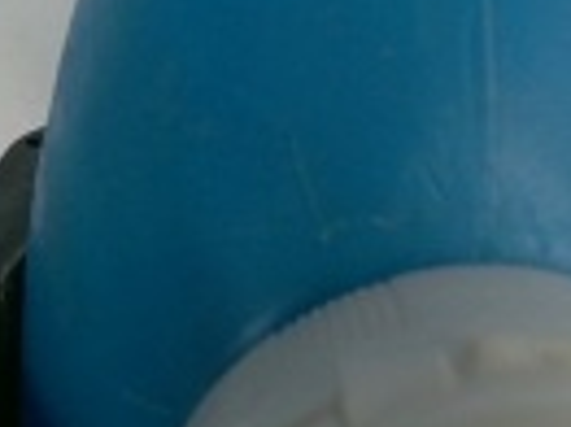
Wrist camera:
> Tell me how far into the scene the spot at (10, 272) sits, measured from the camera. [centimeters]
About 8.6 centimeters from the camera.
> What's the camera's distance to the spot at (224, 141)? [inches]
Somewhere near 2.9 inches.
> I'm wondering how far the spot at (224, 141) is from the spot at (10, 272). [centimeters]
My estimate is 2.6 centimeters.
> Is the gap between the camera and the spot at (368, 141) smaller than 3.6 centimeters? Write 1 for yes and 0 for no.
0
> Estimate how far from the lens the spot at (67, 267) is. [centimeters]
The depth is 7.9 centimeters.
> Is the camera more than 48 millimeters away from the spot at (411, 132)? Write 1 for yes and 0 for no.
1
